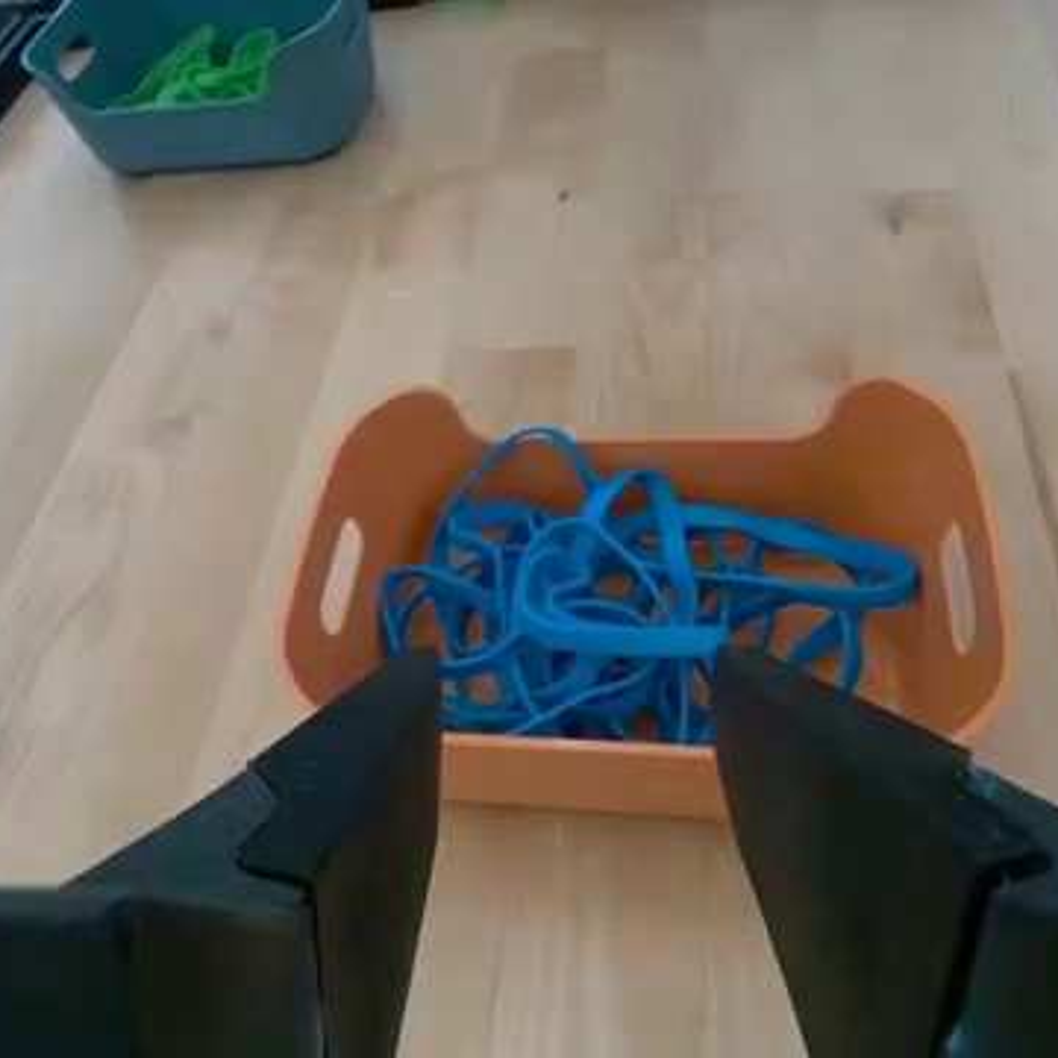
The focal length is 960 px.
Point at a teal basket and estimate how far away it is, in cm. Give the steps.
Location: (289, 127)
Edge pixels: (45, 88), (371, 88)
Apparent size = 371 − 45 = 326 px
True size ≈ 14.9 cm
Distance from the camera = focal length × true size ÷ apparent size = 960 × 14.9 ÷ 326 = 43.9 cm
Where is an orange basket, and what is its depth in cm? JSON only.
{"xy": [877, 474], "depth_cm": 24.3}
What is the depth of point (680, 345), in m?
0.333
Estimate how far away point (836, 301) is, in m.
0.332
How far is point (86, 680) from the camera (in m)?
0.292
